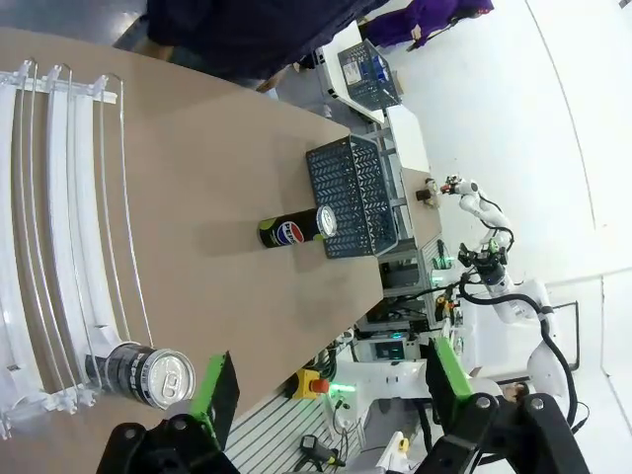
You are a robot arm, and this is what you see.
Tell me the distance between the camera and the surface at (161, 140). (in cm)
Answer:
The surface at (161, 140) lies at roughly 48 centimeters from the camera.
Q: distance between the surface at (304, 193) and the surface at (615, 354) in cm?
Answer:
The straight-line distance between the surface at (304, 193) and the surface at (615, 354) is 498 centimeters.
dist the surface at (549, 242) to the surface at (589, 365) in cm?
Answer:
In the real scene, the surface at (549, 242) and the surface at (589, 365) are separated by 179 centimeters, point to point.
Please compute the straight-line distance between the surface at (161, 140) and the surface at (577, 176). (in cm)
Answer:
The real-world distance between the surface at (161, 140) and the surface at (577, 176) is approximately 473 centimeters.
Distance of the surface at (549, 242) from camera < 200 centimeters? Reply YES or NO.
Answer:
NO
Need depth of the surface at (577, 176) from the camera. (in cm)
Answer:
The distance from the camera to the surface at (577, 176) is 362 centimeters.
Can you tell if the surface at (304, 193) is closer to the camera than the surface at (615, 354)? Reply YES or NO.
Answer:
YES
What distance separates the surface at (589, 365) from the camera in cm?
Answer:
The surface at (589, 365) has a depth from the camera of 368 centimeters.
